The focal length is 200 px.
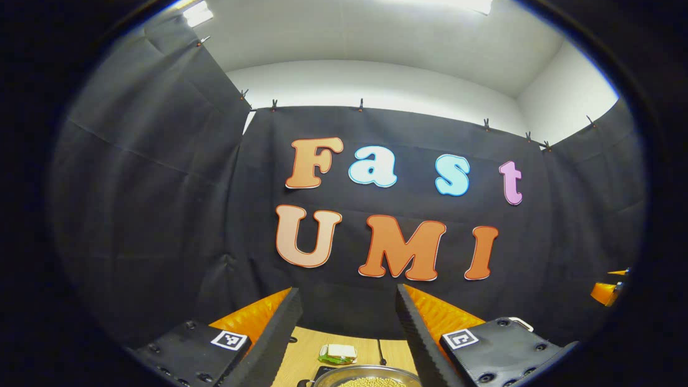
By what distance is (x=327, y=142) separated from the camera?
100.9cm

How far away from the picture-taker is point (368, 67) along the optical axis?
1.860m

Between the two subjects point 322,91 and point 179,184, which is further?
point 322,91

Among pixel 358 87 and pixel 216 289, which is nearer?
pixel 216 289

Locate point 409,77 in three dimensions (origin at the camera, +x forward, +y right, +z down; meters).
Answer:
(1.756, 0.712, -1.444)

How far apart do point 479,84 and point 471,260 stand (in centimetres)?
245.9

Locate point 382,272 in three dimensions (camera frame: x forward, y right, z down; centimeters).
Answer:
(75.0, 15.7, 36.7)

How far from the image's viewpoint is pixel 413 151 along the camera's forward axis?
0.920m

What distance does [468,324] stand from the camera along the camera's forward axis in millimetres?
71

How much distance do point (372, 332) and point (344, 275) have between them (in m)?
0.342

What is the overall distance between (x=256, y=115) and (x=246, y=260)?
3.207 ft

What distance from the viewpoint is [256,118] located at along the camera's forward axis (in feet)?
3.582

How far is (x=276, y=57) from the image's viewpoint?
1854 mm

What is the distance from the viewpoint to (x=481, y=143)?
0.880 metres

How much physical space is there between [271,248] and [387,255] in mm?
532

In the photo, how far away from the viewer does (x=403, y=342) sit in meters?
0.615

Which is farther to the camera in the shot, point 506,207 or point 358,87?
point 358,87
